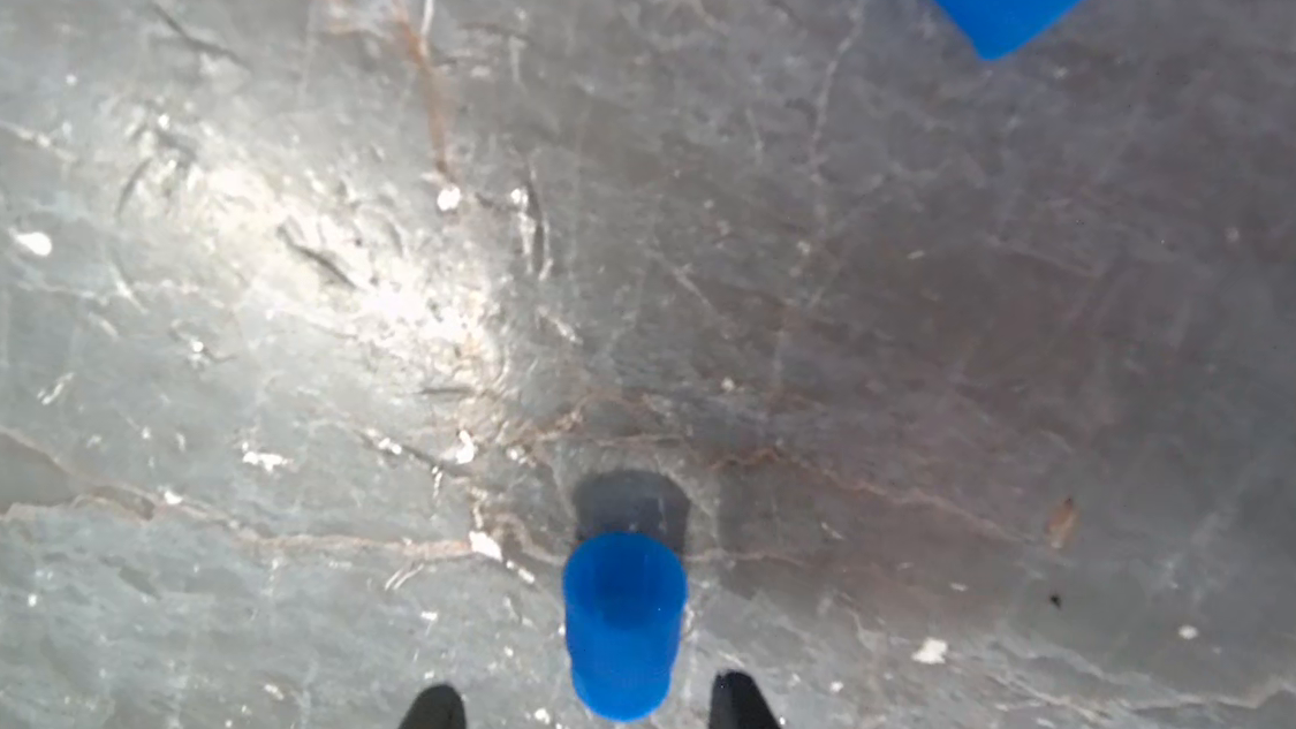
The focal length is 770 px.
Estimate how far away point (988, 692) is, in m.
0.110
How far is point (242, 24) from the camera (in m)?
0.088
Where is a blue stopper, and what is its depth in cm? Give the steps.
Location: (620, 575)
Edge pixels: (566, 627), (681, 627)
Apparent span = 681 - 566 = 115 px
Real span ~ 1.5 cm
Depth = focal length * real span / apparent span = 770 * 1.5 / 115 = 10.0 cm
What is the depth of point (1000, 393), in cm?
9.3
